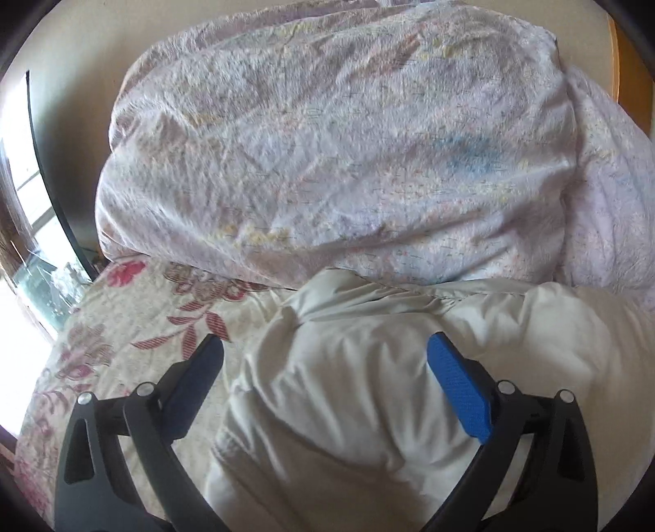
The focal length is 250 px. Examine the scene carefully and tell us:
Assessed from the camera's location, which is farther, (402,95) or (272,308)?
(272,308)

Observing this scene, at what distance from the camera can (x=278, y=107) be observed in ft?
0.64

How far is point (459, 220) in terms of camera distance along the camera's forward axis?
0.17 metres

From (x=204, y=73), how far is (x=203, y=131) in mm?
68

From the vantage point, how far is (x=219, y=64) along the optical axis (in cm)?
17.3

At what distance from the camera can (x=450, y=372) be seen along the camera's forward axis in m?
0.09

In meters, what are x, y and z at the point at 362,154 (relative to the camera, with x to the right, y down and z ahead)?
(0.030, -0.091, 0.188)

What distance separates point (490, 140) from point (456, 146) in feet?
0.11

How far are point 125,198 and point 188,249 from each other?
0.12 m

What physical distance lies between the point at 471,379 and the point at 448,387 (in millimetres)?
17

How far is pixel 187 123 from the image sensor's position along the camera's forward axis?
0.21 meters

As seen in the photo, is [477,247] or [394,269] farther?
[394,269]

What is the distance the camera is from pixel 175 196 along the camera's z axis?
0.21m

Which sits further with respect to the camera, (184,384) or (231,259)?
(231,259)

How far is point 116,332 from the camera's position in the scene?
19.2 centimetres

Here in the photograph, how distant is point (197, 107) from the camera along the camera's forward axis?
19.8cm

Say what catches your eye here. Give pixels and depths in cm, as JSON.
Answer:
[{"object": "heaped duvet", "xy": [328, 164], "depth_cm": 19.8}]

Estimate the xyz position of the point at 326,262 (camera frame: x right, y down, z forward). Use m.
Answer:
(0.001, -0.003, 0.216)
